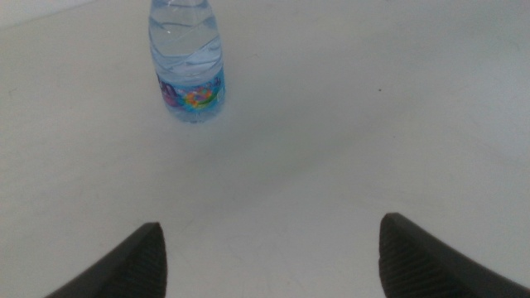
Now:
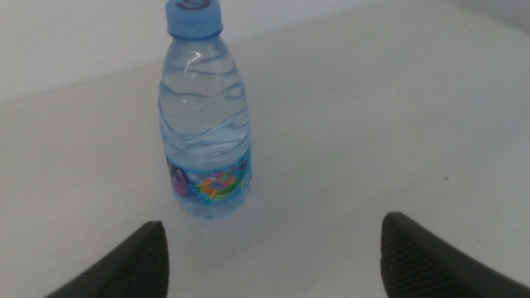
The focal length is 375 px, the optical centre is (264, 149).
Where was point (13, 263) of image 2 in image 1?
[45, 157]
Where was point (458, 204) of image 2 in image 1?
[388, 110]
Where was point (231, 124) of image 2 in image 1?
[207, 49]
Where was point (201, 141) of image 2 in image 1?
[184, 63]
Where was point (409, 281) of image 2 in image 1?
on the gripper
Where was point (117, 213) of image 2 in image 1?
[120, 120]
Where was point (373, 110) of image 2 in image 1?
[334, 30]
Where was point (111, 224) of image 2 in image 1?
[117, 128]
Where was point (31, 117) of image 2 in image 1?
[32, 37]
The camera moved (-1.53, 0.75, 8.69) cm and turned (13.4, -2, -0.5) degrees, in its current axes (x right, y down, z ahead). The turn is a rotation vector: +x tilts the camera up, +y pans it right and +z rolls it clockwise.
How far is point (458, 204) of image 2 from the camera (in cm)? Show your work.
In image 1: (388, 110)
Lens distortion: small
Corrected for the turn = (388, 110) rotated by (-13.4, 2, 0.5) degrees = (403, 199)
Disparity in x = 403 - 458 = -55 px
Pixels from centre = 403 - 264 = 139 px
Depth = (focal length * move right - pixels from centre * move ahead) / disparity = (375 * (-1.53) - 139 * 8.69) / (-55) = (-573.75 - 1207.91) / (-55) = -1781.66 / (-55) = 32.4 cm
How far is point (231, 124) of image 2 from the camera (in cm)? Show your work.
In image 1: (207, 49)
Lens distortion: small
Corrected for the turn = (207, 49) rotated by (-13.4, 2, 0.5) degrees = (223, 139)
Disparity in y = 139 - 124 = 15 px
Pixels from centre = 139 - 149 = -10 px
Depth = (focal length * move down - pixels from centre * move ahead) / disparity = (375 * 0.75 - (-10) * 8.69) / 15 = (281.25 - (-86.9)) / 15 = 368.15 / 15 = 24.5 cm
